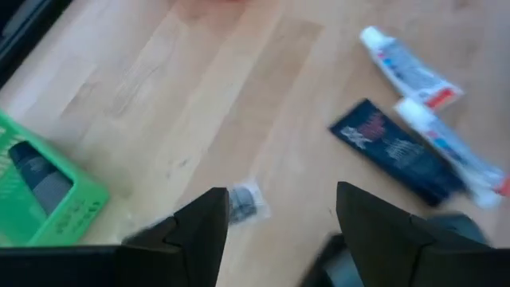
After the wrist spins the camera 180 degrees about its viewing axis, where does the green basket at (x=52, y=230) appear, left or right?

Right

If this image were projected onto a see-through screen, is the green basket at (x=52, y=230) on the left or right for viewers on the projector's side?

Left

